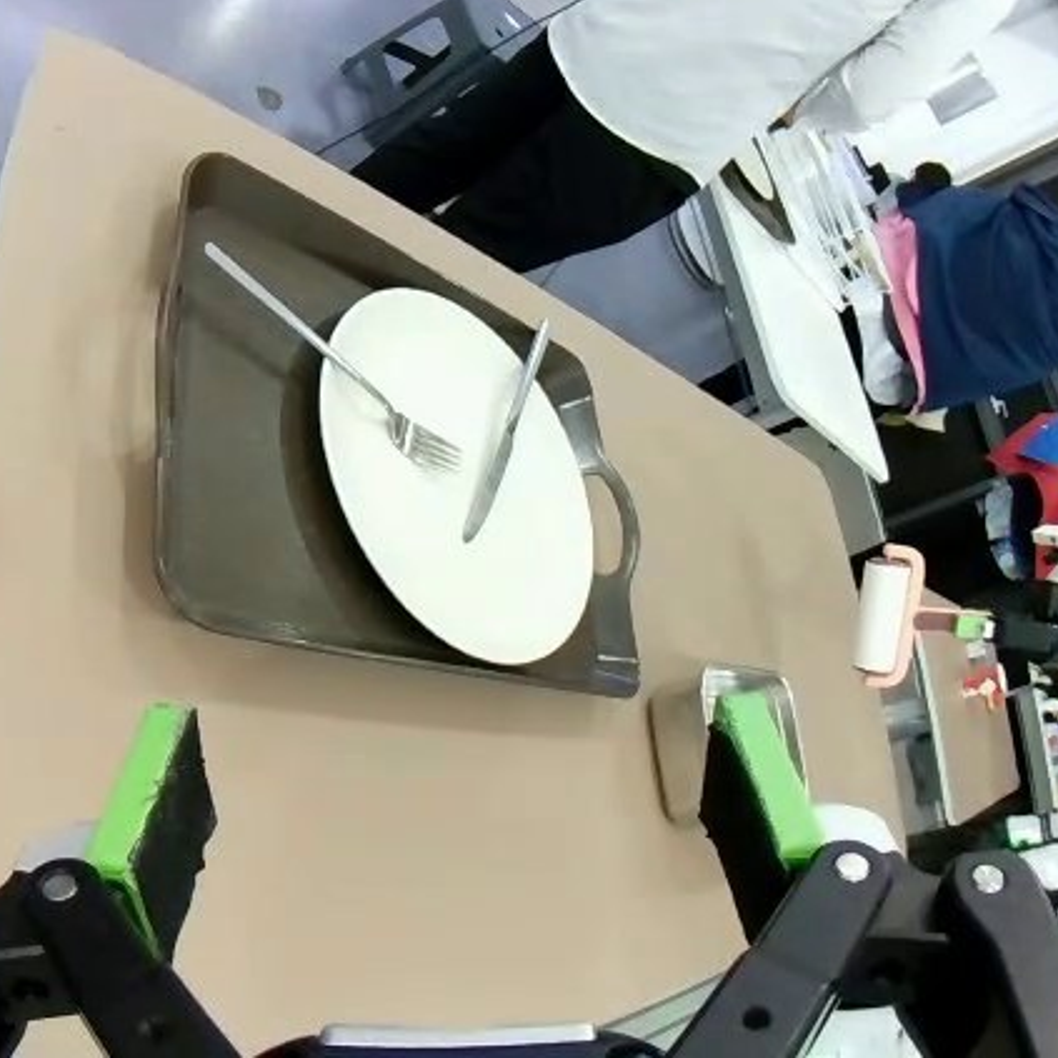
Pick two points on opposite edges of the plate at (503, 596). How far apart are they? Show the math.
Actual span ≈ 25.1 cm
Edge pixels: (372, 297), (541, 657)
Span in pixels = √((541 - 372)² + (657 - 297)²) = 398 px
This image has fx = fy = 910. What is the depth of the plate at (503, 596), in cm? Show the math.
Depth = focal length · actual span / span in pixels = 910 · 25.1 / 398 = 57.4 cm
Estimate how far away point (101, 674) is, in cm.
36.9
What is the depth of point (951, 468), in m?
4.115
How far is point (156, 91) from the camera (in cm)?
51.8
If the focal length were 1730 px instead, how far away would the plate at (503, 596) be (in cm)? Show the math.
Depth = focal length · actual span / span in pixels = 1730 · 25.1 / 398 = 109.1 cm
